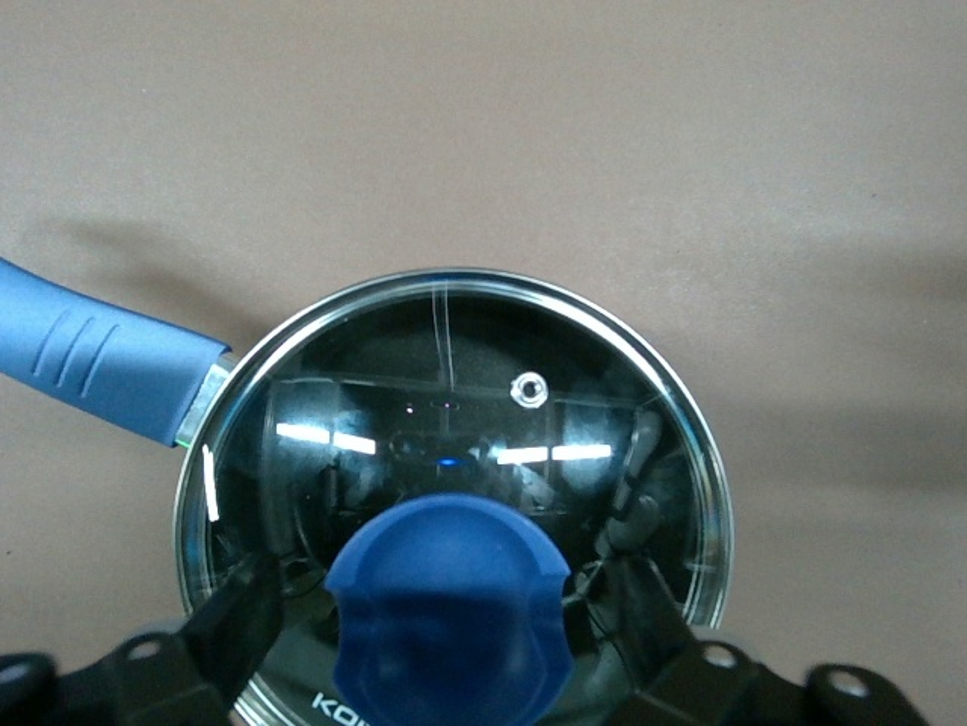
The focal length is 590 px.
[request] Relative to my gripper, is the handle near (132, 369) on the left or the right?
[reply] left
[request] In the gripper's own coordinates, how far up or down is the handle near (132, 369) from its approach axis? Report lengths in mm. Digits only. Positive means down.
[reply] -61
[request] Along the approach direction, how far must the gripper still advance to reach the handle near (132, 369)? Report lengths in mm. Digits only.
[reply] 16
